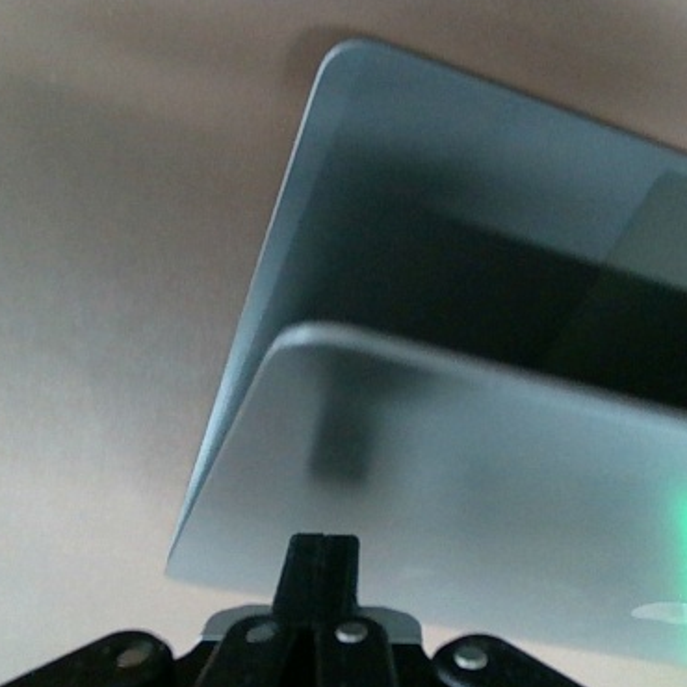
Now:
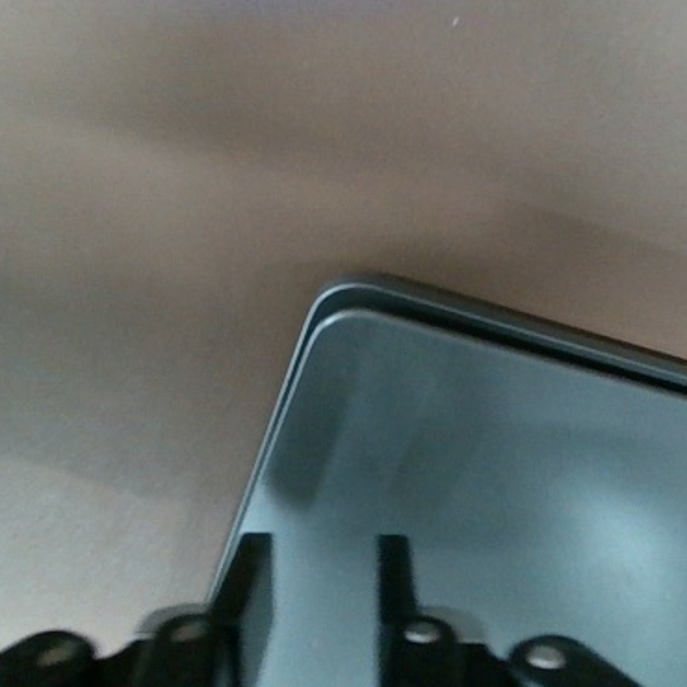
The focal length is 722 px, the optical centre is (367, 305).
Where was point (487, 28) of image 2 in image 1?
out of view
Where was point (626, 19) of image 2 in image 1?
out of view
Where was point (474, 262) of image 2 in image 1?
[470, 29]
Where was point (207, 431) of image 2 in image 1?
[218, 207]
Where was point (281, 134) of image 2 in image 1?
out of view
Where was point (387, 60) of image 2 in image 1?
out of view
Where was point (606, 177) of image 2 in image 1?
out of view
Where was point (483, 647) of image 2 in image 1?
on the gripper
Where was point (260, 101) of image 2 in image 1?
out of view
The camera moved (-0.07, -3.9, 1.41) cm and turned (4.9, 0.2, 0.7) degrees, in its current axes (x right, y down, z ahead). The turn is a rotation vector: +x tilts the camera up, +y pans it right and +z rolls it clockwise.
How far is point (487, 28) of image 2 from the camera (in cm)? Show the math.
Same point in image 1: out of view, so can't triangulate
Estimated depth: about 12.5 cm
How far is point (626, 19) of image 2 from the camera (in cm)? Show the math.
Same point in image 1: out of view, so can't triangulate
Estimated depth: about 12.5 cm
